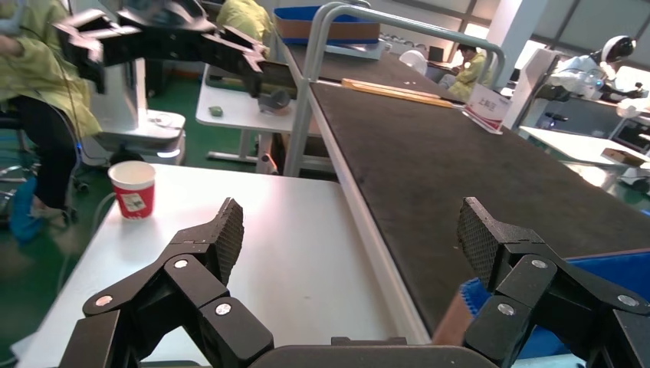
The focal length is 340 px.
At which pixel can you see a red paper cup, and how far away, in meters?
[132,188], 0.616 meters

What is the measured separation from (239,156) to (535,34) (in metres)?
4.235

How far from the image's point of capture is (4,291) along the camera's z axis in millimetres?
1234

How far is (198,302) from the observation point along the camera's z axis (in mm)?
83

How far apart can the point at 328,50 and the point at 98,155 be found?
1.402 m

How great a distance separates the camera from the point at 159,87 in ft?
9.457

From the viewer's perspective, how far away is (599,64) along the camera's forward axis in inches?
103.13

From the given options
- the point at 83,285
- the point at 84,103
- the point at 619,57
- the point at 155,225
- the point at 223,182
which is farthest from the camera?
the point at 619,57

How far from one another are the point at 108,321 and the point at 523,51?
484.3 cm

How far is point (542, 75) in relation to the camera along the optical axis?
2.816 m

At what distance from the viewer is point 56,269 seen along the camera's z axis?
4.435 ft

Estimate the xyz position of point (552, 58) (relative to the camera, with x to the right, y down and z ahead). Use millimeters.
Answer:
(1864, -1066, 2747)

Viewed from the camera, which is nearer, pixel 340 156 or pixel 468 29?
pixel 340 156

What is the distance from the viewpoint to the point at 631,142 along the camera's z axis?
3481 millimetres

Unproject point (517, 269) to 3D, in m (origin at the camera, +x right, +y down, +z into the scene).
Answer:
(0.054, 0.024, 0.095)

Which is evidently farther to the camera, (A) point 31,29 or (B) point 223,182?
(A) point 31,29

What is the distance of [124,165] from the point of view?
65.4 cm

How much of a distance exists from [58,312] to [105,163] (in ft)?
5.543
